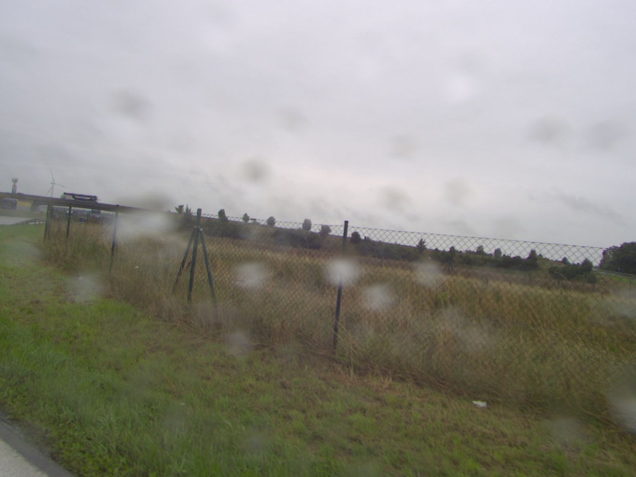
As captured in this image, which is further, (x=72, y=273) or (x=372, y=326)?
(x=72, y=273)

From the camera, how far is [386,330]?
6070 mm

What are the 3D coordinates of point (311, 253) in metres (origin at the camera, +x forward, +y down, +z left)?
(40.80, 1.36, 0.56)

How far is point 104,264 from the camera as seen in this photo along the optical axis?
9591 millimetres

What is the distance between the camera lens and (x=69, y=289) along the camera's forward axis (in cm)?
902

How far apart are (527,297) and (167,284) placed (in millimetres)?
28130

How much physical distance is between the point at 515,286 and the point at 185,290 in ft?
98.9

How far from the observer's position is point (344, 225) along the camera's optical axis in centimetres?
546

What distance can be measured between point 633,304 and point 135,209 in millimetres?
33776

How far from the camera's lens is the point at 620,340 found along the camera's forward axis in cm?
2639

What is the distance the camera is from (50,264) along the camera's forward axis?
12497mm

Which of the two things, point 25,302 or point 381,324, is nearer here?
point 381,324

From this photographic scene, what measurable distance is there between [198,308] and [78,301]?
9.07 feet

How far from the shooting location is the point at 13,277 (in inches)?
384

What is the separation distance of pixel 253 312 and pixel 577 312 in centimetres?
2886

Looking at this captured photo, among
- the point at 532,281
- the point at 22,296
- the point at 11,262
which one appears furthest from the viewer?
the point at 532,281

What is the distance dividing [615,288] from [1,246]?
4242 cm

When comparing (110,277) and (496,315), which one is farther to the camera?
(496,315)

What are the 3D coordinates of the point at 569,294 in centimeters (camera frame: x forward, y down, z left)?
(3090, 385, -1789)

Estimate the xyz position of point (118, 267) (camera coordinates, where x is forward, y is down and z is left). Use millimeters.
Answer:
(9221, 572, 4146)

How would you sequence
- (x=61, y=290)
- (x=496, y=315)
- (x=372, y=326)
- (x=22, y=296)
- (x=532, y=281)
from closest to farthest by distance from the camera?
1. (x=372, y=326)
2. (x=22, y=296)
3. (x=61, y=290)
4. (x=496, y=315)
5. (x=532, y=281)

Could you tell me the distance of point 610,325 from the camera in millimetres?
27443

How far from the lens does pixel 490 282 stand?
31010 mm
